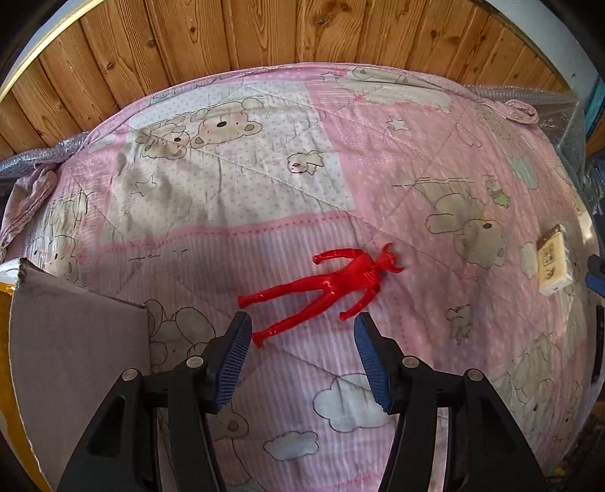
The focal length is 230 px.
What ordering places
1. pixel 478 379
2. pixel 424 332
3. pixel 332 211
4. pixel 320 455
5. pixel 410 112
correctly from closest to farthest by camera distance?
pixel 478 379 → pixel 320 455 → pixel 424 332 → pixel 332 211 → pixel 410 112

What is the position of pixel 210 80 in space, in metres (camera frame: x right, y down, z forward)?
(-0.126, -0.239, 0.230)

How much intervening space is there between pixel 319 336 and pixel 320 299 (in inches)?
1.02

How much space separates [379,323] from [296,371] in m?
0.068

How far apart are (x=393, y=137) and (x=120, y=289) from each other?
318 millimetres

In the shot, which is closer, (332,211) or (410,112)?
(332,211)

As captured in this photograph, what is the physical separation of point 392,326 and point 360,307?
0.034 metres

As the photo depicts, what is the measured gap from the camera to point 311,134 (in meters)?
0.217

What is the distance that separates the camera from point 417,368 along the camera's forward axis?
0.230 feet

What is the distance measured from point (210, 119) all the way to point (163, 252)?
0.168 m

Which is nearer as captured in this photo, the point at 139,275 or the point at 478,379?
the point at 478,379

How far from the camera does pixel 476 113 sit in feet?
0.910

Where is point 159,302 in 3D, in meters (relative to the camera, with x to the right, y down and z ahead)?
(-0.113, 0.036, 0.156)

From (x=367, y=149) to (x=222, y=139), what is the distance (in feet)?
0.496

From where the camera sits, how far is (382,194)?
0.195m

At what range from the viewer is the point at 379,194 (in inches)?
7.68

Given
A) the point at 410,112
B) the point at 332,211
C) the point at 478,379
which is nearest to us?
the point at 478,379

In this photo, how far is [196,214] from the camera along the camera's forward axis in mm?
181

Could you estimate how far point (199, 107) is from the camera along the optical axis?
0.231m

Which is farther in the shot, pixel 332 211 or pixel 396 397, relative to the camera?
pixel 332 211

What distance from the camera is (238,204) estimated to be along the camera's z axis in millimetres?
186

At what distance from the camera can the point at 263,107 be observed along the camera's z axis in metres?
0.232

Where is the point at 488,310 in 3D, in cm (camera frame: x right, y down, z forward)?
(17.3, 5.1, 16.1)
